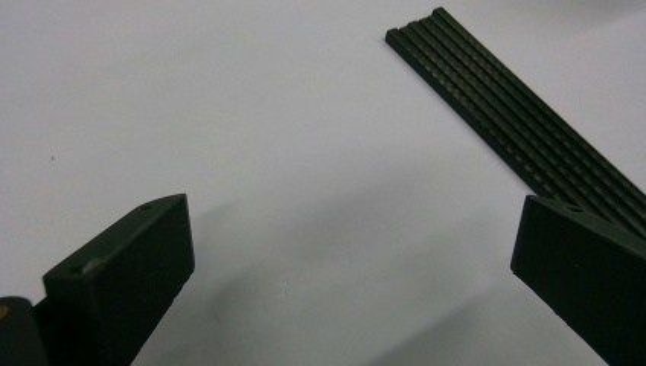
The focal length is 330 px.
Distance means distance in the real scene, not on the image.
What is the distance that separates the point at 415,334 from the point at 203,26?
6.71 inches

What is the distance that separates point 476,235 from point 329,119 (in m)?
0.073

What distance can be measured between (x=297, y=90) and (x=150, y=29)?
0.087 metres

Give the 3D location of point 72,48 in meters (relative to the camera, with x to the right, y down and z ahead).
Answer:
(-0.122, -0.066, 0.160)

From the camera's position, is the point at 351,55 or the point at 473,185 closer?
the point at 473,185

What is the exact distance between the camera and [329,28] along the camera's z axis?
0.172 m

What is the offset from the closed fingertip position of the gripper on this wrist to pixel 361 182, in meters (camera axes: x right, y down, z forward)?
(0.005, -0.008, 0.014)

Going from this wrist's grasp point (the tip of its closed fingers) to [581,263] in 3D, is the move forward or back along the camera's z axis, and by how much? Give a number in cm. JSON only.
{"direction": "back", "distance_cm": 4.4}

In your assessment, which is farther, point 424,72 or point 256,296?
point 424,72

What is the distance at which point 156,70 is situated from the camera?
0.154m

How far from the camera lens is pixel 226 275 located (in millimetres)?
110

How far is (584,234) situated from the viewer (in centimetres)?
6.8

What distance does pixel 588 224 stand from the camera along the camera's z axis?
0.069m

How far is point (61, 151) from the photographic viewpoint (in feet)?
0.430

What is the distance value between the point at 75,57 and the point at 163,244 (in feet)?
0.458

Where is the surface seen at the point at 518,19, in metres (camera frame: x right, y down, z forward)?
(0.108, -0.091, 0.182)

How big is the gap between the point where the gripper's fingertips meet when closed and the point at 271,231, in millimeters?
30

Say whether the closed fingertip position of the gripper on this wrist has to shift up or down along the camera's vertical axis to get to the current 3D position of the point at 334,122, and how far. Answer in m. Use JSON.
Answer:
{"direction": "up", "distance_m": 0.033}

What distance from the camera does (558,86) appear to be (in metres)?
0.158

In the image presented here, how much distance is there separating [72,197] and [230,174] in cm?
5.8

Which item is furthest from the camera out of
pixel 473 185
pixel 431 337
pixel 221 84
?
pixel 221 84

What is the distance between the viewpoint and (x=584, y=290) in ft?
0.224

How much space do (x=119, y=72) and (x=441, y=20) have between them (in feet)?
0.526

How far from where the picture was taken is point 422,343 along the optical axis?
0.102m

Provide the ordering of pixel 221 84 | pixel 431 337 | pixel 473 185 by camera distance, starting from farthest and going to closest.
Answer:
pixel 221 84, pixel 473 185, pixel 431 337

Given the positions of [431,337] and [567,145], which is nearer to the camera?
[431,337]

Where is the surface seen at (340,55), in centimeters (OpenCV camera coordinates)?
(0.8, -6.2, 16.2)
